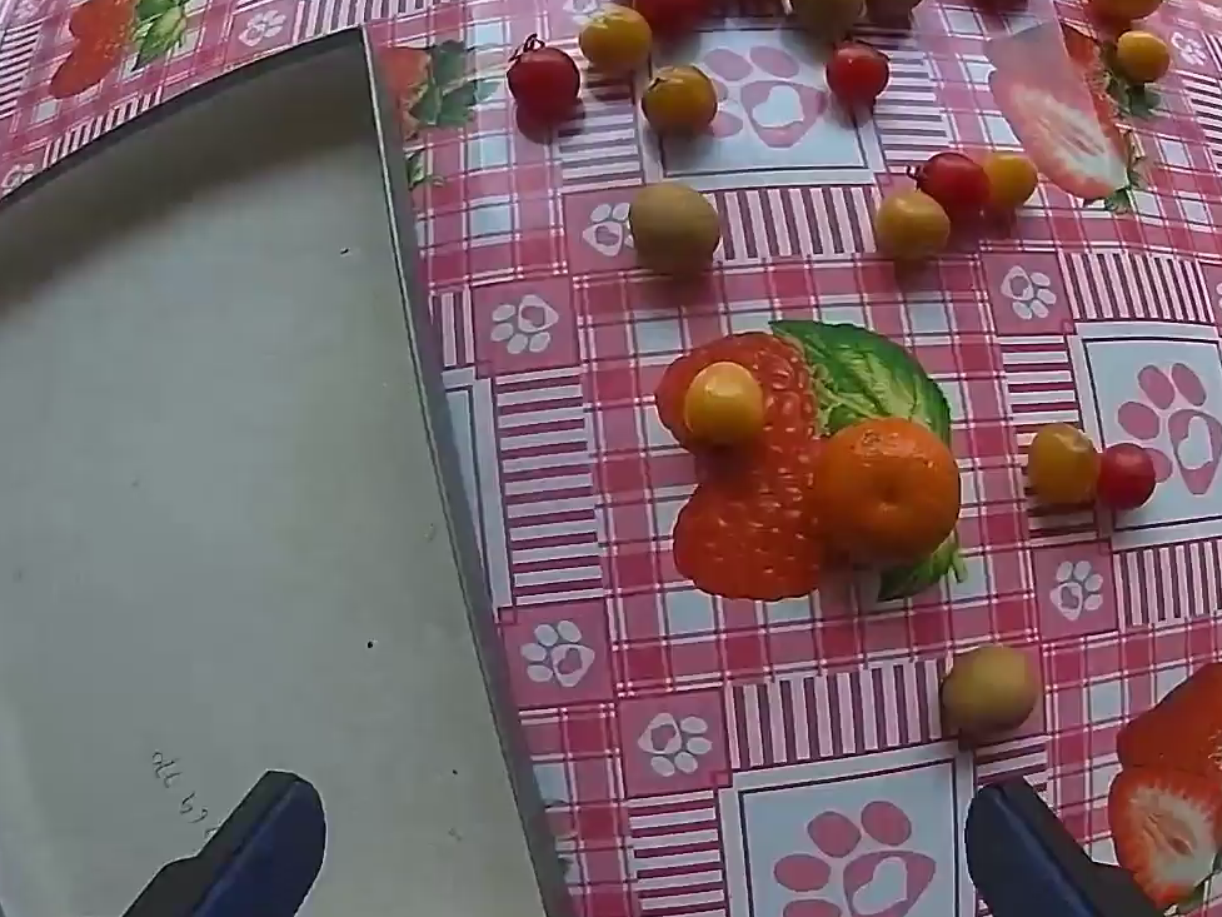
How wide should I open the fingers to get around the yellow cherry tomato at 727,399 (centimetres)?
=> 2.1 centimeters
Quick one: depth of the white tray (centimetres)?
=> 21.5 centimeters
